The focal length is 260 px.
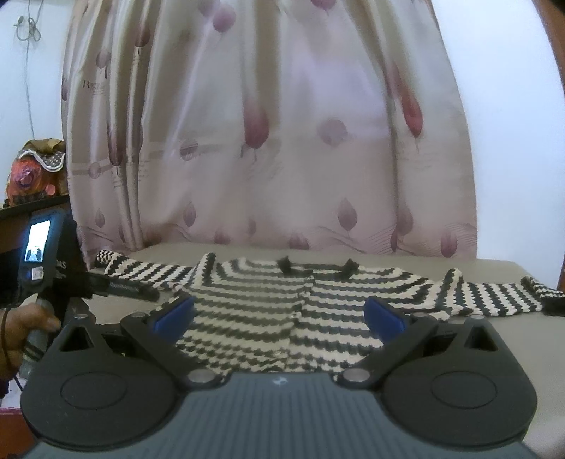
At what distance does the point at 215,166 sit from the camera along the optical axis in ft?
2.53

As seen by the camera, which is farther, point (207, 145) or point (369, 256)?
point (207, 145)

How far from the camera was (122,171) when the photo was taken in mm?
823

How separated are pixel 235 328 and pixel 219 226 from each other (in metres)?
0.51

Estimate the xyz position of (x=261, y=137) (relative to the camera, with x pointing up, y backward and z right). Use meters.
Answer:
(0.254, -0.635, -0.051)

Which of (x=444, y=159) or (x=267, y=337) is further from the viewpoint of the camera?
(x=444, y=159)

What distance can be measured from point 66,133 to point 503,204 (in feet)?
5.50

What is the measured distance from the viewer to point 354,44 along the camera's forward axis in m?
0.54

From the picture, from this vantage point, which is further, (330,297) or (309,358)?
(330,297)

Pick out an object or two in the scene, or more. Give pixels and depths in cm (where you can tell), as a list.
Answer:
- colourful bag (35,173)
- small black-and-white striped knitted sweater (268,303): 42.0 cm

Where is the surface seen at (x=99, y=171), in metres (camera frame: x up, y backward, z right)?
(0.290, -0.918, -0.794)

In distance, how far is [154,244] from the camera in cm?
88.4

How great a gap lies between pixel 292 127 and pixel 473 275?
589mm

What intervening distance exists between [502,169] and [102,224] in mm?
1480

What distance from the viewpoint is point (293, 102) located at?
2.080ft

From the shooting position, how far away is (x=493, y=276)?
0.47 metres

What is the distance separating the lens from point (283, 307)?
0.41 meters

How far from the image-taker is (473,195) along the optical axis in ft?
1.80
